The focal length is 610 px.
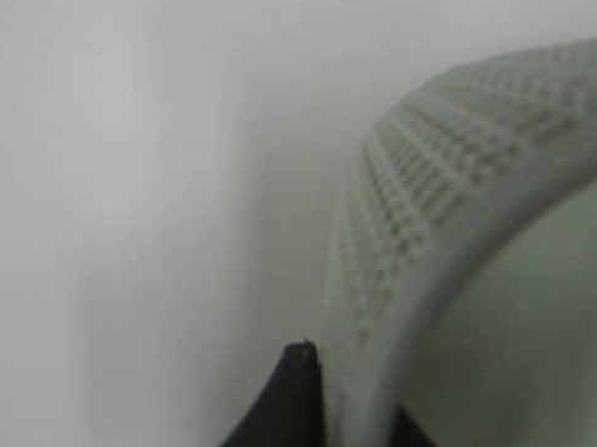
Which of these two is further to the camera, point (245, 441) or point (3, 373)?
point (3, 373)

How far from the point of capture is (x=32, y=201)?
182 millimetres

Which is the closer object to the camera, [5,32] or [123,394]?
[5,32]

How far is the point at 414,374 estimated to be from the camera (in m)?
0.167

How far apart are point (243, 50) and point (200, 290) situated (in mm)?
77

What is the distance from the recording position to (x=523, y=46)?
7.83 inches

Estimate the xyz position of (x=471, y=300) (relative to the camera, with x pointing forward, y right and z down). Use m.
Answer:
(0.165, 0.047, 0.021)

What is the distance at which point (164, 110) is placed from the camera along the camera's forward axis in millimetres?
183

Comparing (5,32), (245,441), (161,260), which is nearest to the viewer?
(245,441)

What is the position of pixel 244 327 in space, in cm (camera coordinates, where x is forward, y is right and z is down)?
(20.4, -1.8, 3.5)

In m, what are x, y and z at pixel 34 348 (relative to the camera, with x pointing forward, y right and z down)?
(0.193, -0.082, 0.039)

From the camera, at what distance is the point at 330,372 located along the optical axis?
103mm

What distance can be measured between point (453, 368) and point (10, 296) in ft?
0.437

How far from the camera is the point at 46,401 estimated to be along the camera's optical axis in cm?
19.8

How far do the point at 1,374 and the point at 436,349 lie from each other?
0.134m

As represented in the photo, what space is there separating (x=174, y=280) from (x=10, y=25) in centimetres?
8.6

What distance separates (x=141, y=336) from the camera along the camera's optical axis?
0.199 metres

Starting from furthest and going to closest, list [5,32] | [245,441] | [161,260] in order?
[161,260] → [5,32] → [245,441]

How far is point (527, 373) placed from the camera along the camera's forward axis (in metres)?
0.173

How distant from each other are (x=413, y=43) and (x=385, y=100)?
1.9 cm

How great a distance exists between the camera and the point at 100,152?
7.19 inches

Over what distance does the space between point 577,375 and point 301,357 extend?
0.105 metres
